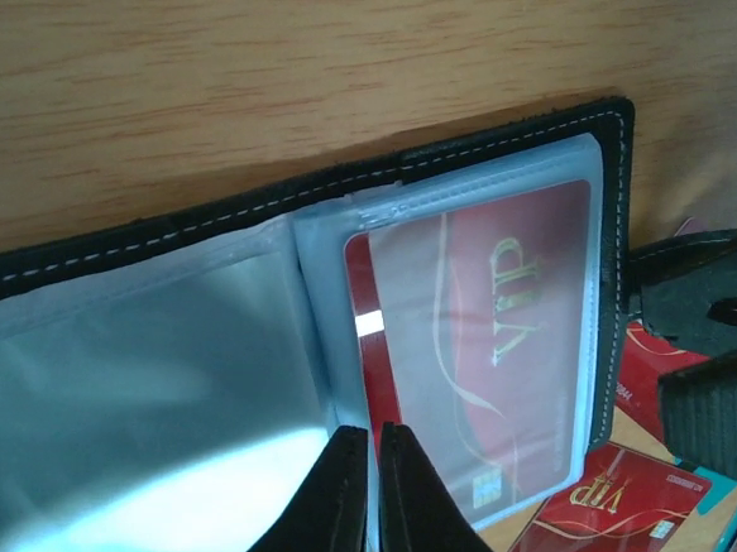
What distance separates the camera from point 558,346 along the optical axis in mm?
116

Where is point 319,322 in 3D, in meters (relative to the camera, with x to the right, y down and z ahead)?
(-0.009, 0.009, 0.092)

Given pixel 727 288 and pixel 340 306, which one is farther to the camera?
pixel 727 288

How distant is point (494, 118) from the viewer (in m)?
0.10

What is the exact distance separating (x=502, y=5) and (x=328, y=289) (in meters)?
0.06

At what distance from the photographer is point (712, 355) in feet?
0.40

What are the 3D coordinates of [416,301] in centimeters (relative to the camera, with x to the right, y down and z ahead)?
(0.9, 0.5, 9.5)

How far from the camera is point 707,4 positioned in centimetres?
10.9

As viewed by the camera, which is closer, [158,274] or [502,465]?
[158,274]

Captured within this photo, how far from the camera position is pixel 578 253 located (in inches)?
4.29

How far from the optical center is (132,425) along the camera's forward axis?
0.09 meters

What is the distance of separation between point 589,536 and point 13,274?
7.62 inches

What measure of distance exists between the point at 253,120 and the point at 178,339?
3.9 centimetres

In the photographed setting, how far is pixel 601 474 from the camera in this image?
0.16m

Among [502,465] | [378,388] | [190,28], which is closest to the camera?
[190,28]

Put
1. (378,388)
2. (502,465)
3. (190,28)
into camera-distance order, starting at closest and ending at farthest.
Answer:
(190,28) < (378,388) < (502,465)

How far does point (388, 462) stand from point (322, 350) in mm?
25

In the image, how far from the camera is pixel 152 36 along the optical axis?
7.5 cm

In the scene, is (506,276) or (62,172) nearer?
(62,172)

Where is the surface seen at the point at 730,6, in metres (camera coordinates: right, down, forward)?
(0.082, -0.061, 0.112)

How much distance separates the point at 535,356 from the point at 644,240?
0.05 meters

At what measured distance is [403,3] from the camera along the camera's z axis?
0.09 m

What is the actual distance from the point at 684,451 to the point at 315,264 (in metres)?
0.07
